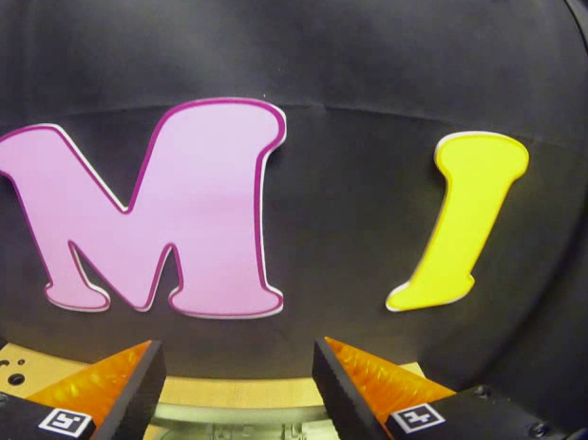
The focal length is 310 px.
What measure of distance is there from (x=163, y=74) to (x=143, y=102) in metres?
0.04

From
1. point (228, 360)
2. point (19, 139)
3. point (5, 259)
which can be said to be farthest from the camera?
point (228, 360)

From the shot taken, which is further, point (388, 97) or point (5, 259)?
point (5, 259)

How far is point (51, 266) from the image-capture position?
1.020ft

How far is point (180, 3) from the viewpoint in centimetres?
20.2

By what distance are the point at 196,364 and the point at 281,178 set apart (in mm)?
409

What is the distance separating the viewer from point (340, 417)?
0.314 ft

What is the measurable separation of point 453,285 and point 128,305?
0.48 meters

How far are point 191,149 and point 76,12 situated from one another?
22.2 cm

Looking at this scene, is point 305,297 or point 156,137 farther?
point 305,297

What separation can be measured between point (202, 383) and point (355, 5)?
778 mm

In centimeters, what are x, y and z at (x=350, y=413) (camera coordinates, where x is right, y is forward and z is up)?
(2.4, 8.8, -7.8)

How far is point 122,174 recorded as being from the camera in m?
0.27

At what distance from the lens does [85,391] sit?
7.5 cm

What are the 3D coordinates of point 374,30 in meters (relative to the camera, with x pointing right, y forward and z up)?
(0.090, 0.238, 0.206)

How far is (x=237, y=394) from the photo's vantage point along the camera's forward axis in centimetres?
54.8

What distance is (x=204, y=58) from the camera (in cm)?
23.3

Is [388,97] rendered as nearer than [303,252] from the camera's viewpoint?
Yes

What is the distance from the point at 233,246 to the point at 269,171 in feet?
0.34

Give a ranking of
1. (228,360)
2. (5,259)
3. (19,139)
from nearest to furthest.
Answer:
(19,139) < (5,259) < (228,360)

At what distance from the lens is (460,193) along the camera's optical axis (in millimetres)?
329

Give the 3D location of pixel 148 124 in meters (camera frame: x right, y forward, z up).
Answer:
(-0.134, 0.253, 0.104)

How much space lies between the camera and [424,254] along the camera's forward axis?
37.2 centimetres
